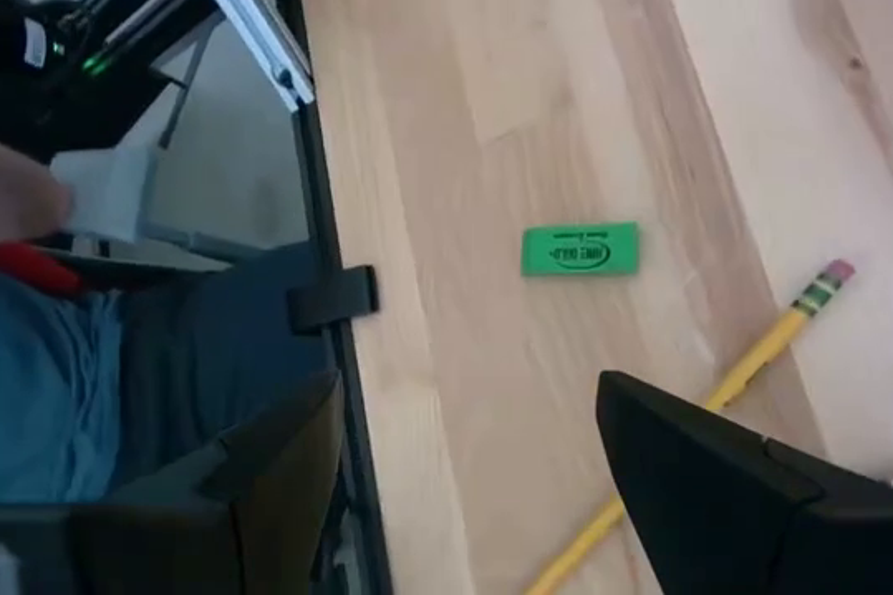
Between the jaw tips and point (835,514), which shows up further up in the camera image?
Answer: the jaw tips
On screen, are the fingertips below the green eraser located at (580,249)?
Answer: yes
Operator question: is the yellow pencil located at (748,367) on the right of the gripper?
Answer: yes
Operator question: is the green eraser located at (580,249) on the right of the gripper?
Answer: yes
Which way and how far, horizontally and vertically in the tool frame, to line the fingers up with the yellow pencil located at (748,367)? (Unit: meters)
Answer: 0.104 right; 0.031 down
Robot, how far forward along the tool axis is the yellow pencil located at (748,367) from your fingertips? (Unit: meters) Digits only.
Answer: 0.068
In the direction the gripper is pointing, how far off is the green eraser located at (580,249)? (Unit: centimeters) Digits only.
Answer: 11.4
